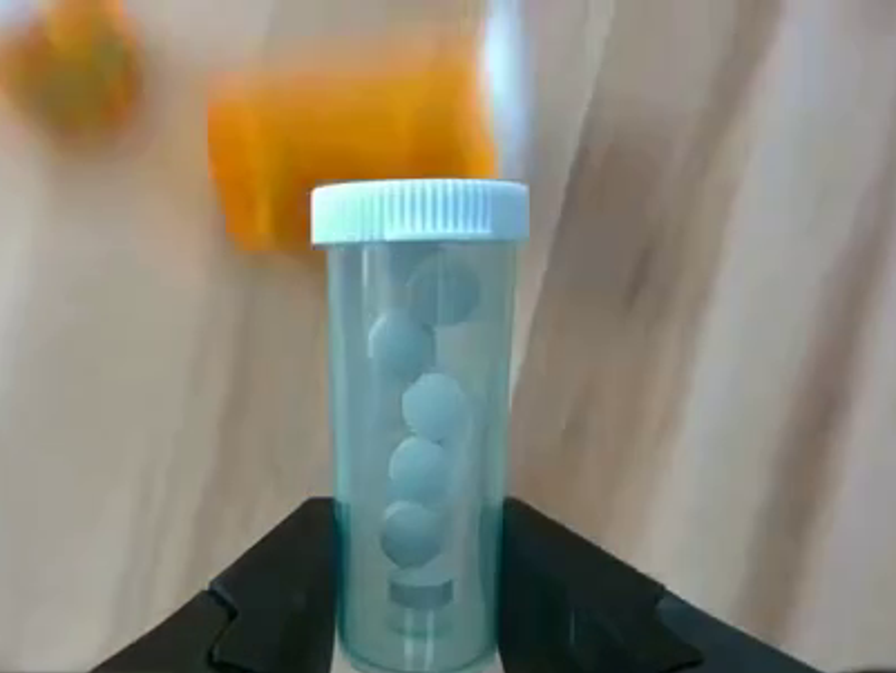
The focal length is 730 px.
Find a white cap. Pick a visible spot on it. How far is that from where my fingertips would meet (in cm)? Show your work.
Where the fingertips would meet: at (422, 534), depth ≈ 11.0 cm
White cap: at (407, 209), depth ≈ 8.2 cm
Ahead = object depth − fingertip depth = 8.2 − 11.0 = -2.8 cm
Right of the fingertips ≈ -0.4 cm
Down from the fingertips ≈ -4.2 cm
Straight-line distance = √(ahead² + right² + down²) = √((-2.8)² + (-0.4)² + (-4.2)²) = 5.1 cm
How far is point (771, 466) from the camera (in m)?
0.187
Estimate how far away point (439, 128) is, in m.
0.163
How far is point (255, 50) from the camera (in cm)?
18.7
